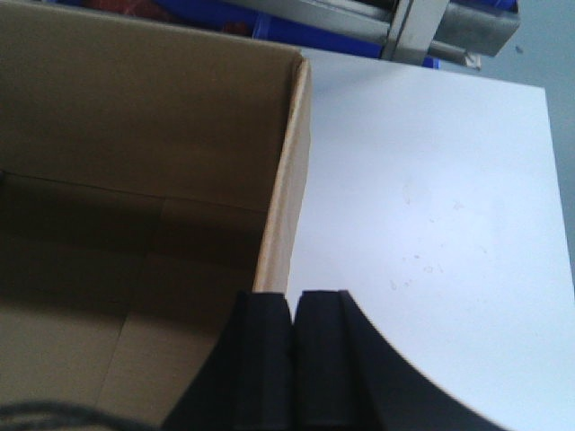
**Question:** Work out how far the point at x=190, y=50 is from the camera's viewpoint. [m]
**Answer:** roughly 0.277 meters

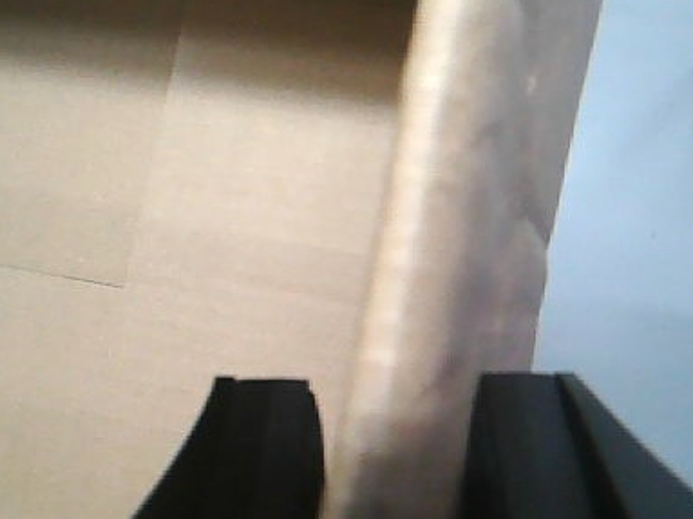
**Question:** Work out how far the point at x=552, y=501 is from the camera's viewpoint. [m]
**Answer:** roughly 0.088 meters

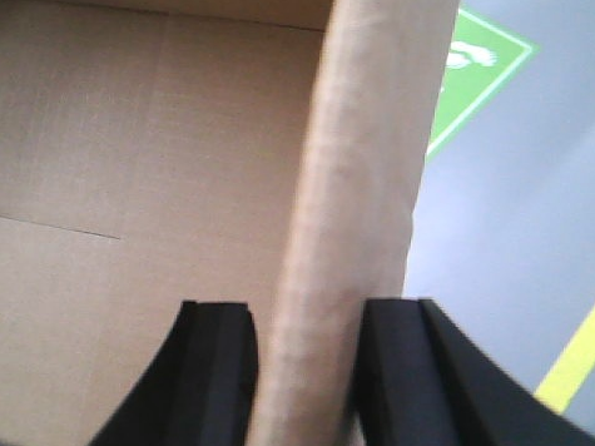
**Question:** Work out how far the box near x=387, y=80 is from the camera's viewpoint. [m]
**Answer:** roughly 0.109 meters

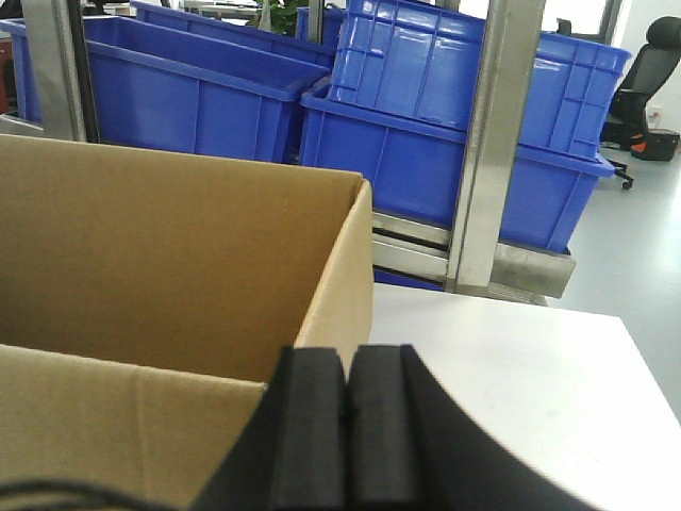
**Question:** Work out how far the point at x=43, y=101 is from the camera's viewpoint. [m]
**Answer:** roughly 0.815 meters

